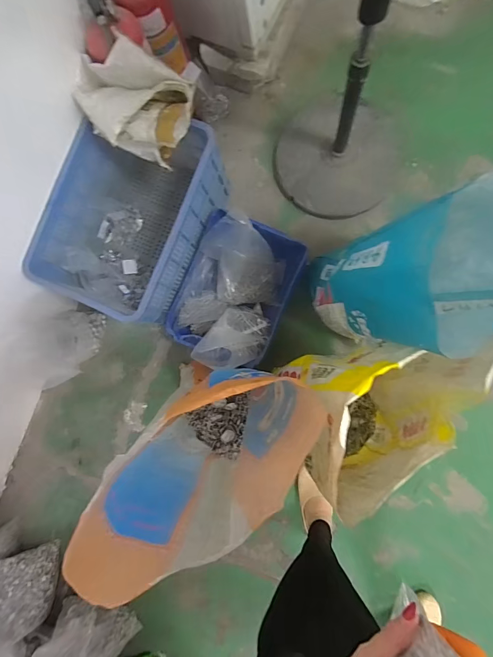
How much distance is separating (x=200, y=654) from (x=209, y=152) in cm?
148.8

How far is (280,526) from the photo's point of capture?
1056 mm

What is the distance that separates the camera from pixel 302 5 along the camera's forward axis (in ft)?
3.417

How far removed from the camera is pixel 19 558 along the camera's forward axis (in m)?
1.058

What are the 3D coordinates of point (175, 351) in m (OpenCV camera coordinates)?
(-0.229, 0.072, 1.115)

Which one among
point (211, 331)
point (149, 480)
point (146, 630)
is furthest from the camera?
point (146, 630)

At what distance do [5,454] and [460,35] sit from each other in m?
1.945

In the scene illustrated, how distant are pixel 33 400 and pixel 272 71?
4.263ft

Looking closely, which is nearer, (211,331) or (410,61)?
(211,331)

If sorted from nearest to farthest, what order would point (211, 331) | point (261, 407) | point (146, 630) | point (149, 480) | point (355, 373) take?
1. point (355, 373)
2. point (149, 480)
3. point (261, 407)
4. point (211, 331)
5. point (146, 630)

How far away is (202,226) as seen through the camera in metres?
1.001

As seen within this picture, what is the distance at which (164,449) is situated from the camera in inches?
32.37

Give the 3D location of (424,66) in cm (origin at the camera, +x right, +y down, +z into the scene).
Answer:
(57.5, -84.6, 112.5)

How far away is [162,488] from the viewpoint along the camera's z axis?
2.222ft

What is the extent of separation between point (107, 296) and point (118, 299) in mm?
31

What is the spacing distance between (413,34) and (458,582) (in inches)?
64.52

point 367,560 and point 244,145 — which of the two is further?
point 244,145

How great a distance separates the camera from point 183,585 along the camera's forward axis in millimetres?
1151

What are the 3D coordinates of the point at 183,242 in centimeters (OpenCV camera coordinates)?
(-16.8, -22.7, 92.4)

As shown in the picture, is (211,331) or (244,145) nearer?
(211,331)

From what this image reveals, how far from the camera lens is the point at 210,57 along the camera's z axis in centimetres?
110.2

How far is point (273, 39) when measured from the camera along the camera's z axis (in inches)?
40.83

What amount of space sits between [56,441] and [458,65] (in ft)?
5.877
